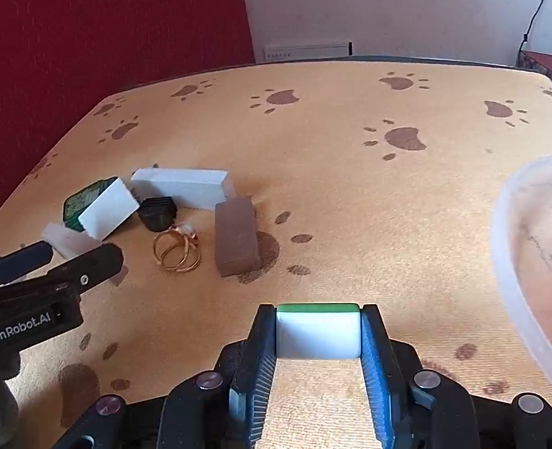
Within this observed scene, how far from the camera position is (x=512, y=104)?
33.0 centimetres

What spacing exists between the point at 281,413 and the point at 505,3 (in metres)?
1.660

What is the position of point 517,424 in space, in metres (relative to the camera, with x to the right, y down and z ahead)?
(0.050, 0.043, 0.051)

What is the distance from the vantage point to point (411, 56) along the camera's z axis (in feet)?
4.367

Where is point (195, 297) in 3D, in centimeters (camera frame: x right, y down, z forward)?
(-5.3, 4.7, 21.8)

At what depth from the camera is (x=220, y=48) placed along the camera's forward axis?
1.132 m

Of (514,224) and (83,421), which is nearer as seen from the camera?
(83,421)

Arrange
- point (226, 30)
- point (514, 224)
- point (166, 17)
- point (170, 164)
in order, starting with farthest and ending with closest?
1. point (226, 30)
2. point (166, 17)
3. point (170, 164)
4. point (514, 224)

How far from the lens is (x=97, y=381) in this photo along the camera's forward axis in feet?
0.598

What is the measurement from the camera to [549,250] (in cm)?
18.5

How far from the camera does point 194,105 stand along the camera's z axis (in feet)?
1.425

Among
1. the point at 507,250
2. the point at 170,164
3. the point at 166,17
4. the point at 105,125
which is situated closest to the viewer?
the point at 507,250

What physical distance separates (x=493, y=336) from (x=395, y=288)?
0.215 ft

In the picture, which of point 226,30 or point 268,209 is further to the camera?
point 226,30

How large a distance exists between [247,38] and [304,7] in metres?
0.290

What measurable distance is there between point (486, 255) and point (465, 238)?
0.020 meters

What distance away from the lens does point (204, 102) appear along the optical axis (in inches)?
17.15

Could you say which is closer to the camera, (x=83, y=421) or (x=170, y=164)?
(x=83, y=421)

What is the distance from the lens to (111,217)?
0.264 metres

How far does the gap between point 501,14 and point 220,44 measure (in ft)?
3.890

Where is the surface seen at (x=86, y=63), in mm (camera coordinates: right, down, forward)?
(-368, -298, 536)

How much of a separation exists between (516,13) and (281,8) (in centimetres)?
105.2

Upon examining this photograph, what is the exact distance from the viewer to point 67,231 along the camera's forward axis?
0.214 meters
